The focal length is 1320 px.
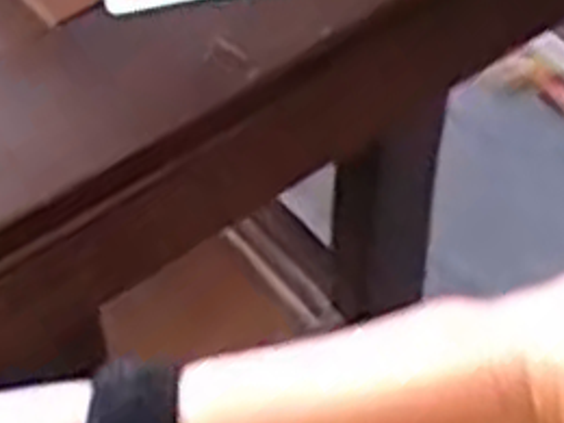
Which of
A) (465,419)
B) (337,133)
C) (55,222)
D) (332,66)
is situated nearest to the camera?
(465,419)

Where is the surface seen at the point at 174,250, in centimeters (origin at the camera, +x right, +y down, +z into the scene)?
(-4.1, 1.5, 50.2)

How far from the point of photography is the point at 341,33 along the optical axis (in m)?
0.467

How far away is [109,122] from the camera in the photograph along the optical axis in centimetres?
43.7

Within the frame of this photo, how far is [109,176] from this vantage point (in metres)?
0.435

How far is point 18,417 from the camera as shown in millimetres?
311

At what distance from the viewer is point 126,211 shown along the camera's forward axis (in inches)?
17.96

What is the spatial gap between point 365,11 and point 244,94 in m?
0.057

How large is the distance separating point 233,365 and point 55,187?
0.422 feet

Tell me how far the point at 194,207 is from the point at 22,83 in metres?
0.081

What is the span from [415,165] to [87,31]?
272 mm

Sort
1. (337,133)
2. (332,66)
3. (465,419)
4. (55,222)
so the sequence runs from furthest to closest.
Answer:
(337,133) → (332,66) → (55,222) → (465,419)

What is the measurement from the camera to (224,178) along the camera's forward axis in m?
0.489

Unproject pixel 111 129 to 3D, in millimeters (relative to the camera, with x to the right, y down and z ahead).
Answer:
(-57, -27, 435)

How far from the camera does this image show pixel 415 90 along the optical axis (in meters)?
0.560

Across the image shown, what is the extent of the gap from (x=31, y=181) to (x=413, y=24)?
163 millimetres

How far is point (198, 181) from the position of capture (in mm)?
477

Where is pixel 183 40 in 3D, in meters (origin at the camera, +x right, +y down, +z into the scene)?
(-0.035, -0.061, 0.463)

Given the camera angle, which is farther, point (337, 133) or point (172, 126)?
point (337, 133)

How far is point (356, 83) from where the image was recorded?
50.3 centimetres

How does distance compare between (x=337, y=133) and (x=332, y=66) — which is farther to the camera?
(x=337, y=133)

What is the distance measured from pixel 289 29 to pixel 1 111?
104mm

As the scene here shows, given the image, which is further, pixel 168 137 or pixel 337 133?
pixel 337 133
